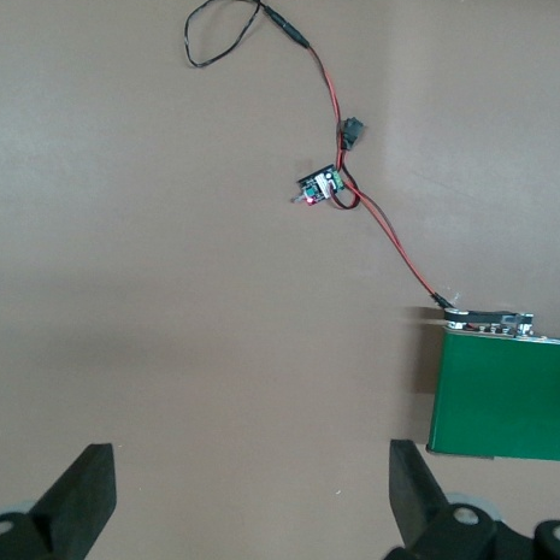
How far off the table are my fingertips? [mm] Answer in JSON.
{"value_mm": 445}
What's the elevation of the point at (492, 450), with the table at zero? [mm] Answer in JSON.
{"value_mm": 71}
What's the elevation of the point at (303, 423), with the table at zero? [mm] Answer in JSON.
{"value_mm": 0}
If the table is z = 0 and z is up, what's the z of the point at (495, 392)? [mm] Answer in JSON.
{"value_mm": 69}
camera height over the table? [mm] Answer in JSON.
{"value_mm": 601}
